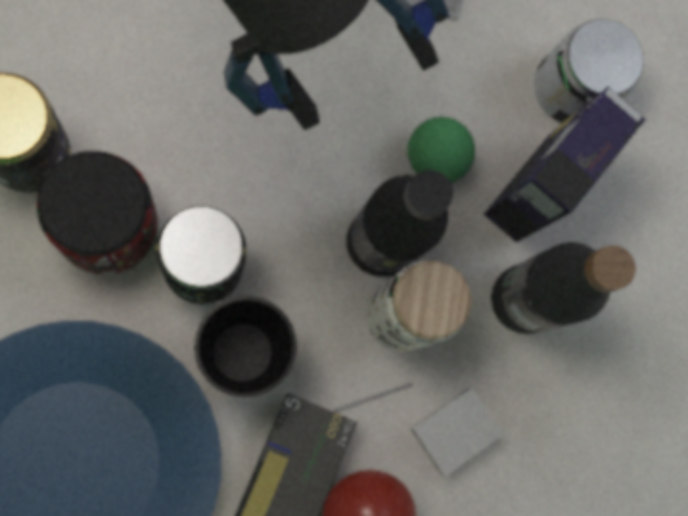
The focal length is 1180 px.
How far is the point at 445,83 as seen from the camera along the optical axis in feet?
3.322

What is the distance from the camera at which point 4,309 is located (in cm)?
95.1

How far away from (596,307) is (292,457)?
0.869 ft

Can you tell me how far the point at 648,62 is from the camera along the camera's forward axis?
1.035 meters

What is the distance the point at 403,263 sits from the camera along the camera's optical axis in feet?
2.931

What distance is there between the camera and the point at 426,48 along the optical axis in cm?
59.0

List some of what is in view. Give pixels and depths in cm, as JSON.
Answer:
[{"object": "plate", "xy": [68, 470], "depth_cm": 93.7}, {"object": "jar", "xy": [98, 211], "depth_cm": 85.6}, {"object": "ball", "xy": [441, 148], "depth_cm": 94.7}]

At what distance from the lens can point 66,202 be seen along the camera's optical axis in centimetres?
85.4

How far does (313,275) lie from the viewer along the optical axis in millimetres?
980

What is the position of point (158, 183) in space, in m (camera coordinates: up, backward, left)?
(0.061, -0.976, 0.150)

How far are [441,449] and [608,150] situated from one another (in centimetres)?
27.8

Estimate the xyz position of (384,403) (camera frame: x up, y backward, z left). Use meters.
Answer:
(-0.119, -0.973, -0.033)

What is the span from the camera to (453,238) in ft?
3.269
